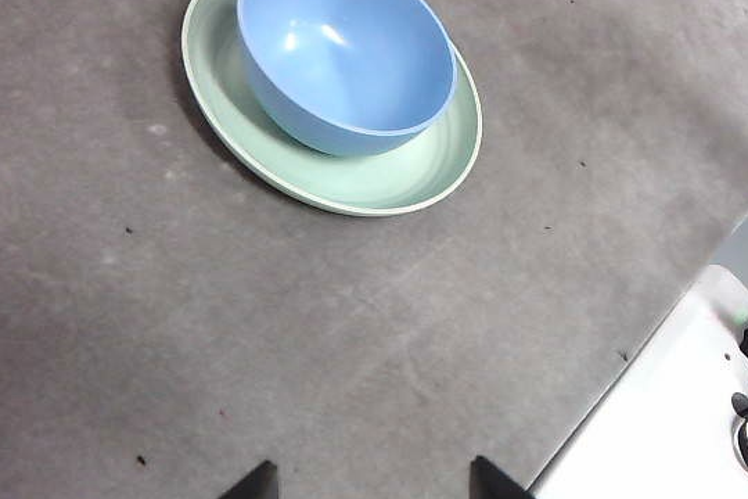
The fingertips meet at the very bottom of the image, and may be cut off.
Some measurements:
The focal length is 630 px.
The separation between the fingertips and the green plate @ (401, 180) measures 32.2 centimetres.
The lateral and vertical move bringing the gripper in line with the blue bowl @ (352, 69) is 1.7 centimetres to the left and 8.4 centimetres up.
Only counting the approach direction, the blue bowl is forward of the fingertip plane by 36.1 centimetres.
